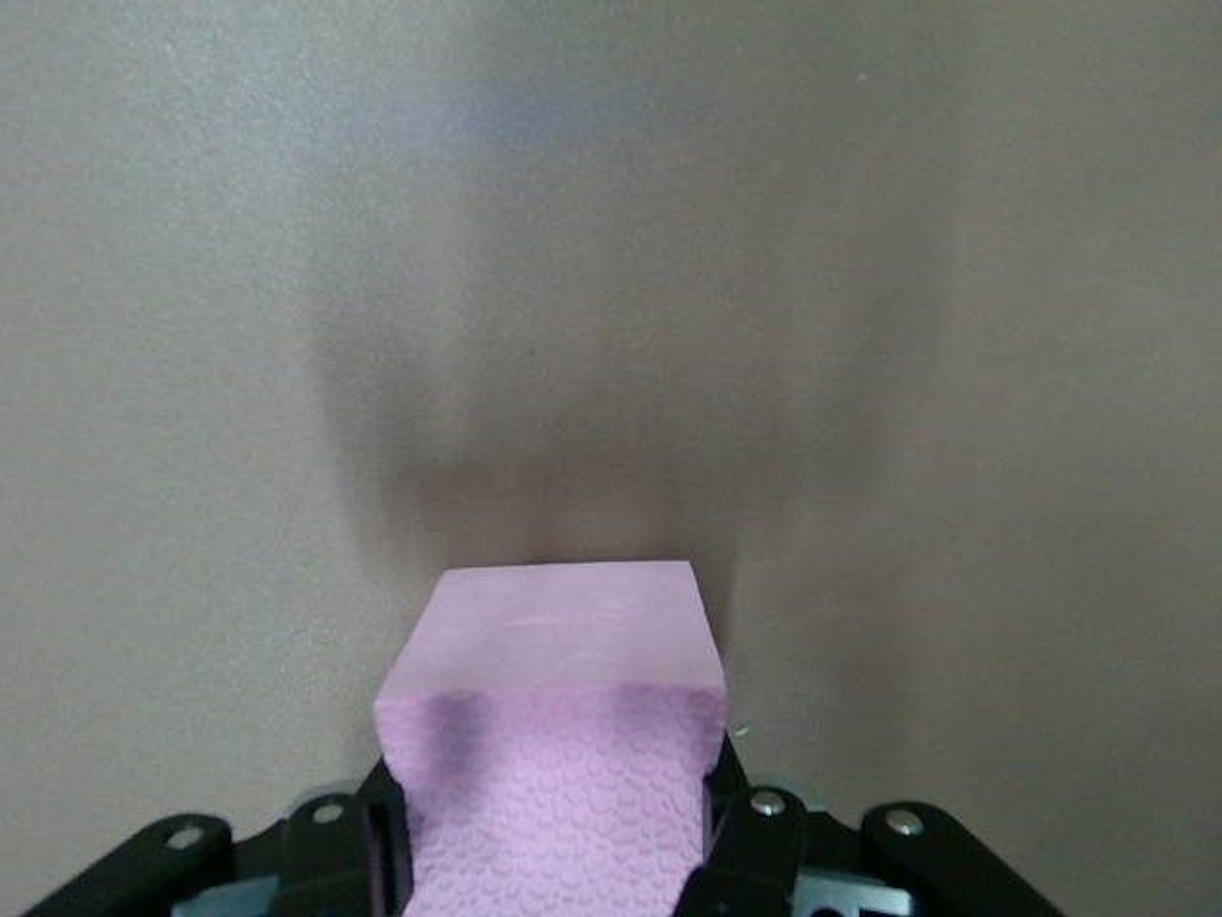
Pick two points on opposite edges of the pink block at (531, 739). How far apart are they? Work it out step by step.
Physical size ≈ 5.5 cm
Edge pixels: (380, 739), (720, 739)
Size in pixels = 720 − 380 = 340 px
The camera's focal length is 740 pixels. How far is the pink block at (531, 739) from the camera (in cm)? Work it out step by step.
Distance from the camera = focal length × physical size ÷ size in pixels = 740 × 5.5 ÷ 340 = 12.0 cm
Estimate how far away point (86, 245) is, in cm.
15.2
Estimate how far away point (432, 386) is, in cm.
16.9
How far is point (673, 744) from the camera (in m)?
0.120
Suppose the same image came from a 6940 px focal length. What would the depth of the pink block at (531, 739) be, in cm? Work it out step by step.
Distance from the camera = focal length × physical size ÷ size in pixels = 6940 × 5.5 ÷ 340 = 112.3 cm
